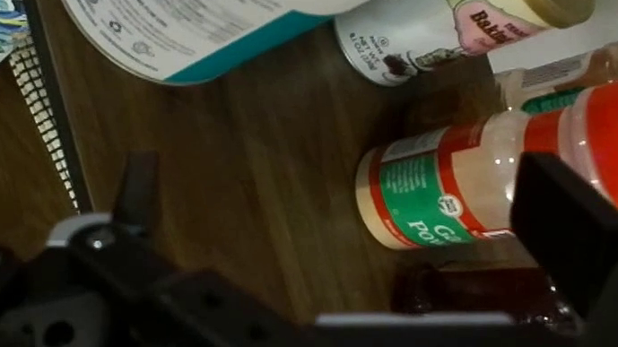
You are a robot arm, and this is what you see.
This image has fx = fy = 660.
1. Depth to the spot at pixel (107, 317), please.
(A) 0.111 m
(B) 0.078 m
A
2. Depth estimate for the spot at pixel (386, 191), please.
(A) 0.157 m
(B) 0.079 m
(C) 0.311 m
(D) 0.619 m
C
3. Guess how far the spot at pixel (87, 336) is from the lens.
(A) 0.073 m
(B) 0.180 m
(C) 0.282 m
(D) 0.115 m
D
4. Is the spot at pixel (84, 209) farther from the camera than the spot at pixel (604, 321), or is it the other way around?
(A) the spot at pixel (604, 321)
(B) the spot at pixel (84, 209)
B
